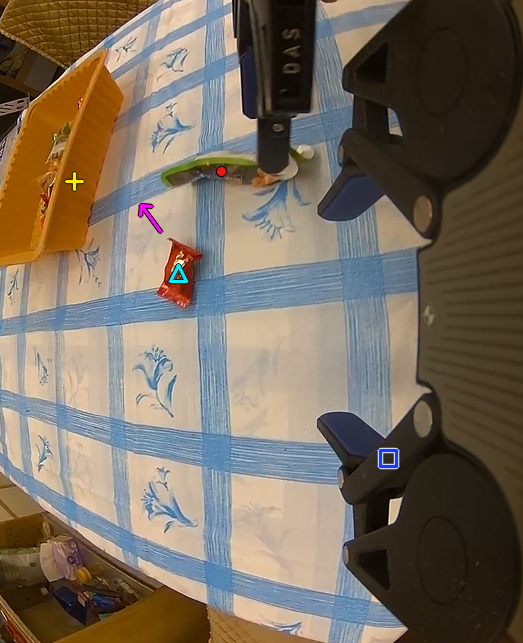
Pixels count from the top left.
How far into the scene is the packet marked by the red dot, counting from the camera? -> Maybe 23.8 centimeters.
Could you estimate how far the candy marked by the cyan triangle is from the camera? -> Looks like 25.8 centimeters.
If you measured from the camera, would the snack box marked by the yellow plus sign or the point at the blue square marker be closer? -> Closer: the point at the blue square marker
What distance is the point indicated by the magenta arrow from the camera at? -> Its depth is about 31.1 centimeters.
